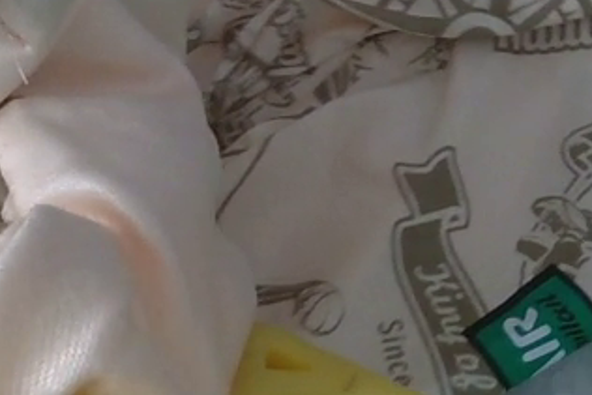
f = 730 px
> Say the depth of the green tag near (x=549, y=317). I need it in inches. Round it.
~8 inches
